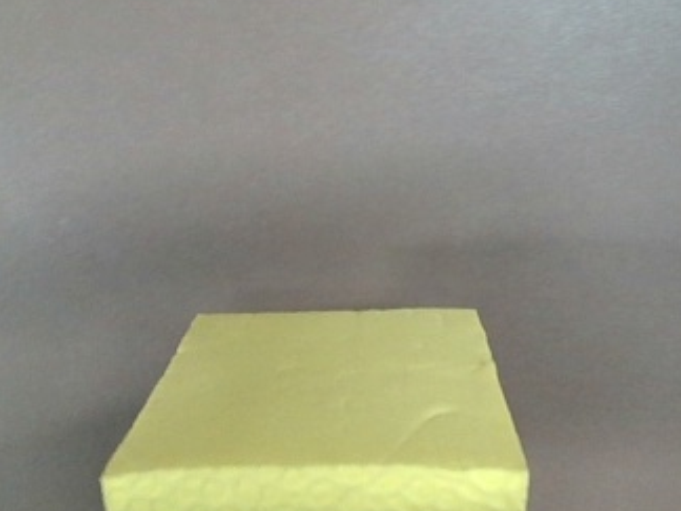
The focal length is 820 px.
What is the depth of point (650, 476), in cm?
23.9
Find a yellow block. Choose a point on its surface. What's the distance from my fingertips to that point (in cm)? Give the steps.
Where the fingertips would meet: pixel (335, 501), depth ≈ 16.4 cm
Yellow block: pixel (316, 484), depth ≈ 11.2 cm
Ahead = object depth − fingertip depth = 11.2 − 16.4 = -5.2 cm
Right of the fingertips ≈ 0.1 cm
Down from the fingertips ≈ -2.1 cm
Distance = √(ahead² + right² + down²) = √((-5.2)² + 0.1² + (-2.1)²) = 5.6 cm
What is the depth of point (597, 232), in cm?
23.1
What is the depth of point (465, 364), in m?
0.143
